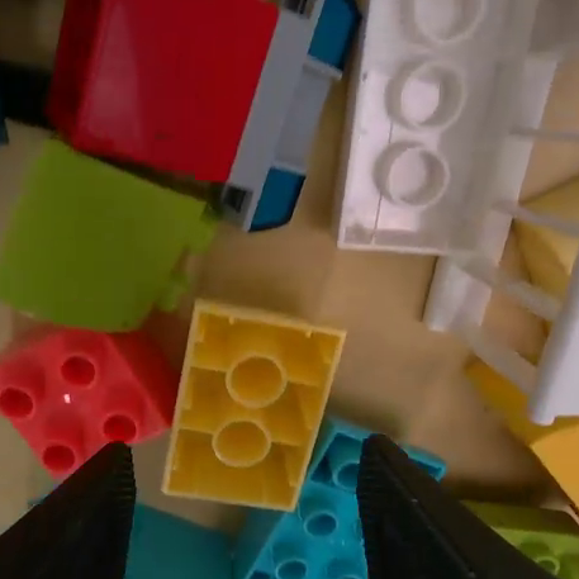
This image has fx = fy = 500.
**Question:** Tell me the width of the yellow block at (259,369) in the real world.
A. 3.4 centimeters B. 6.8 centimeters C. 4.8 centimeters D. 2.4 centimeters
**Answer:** A

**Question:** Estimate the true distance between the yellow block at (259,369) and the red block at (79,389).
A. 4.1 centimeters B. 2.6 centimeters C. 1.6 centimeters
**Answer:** A

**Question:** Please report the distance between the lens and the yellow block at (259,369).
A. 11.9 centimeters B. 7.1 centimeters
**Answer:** A

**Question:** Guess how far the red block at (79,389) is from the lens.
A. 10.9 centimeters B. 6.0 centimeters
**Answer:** A

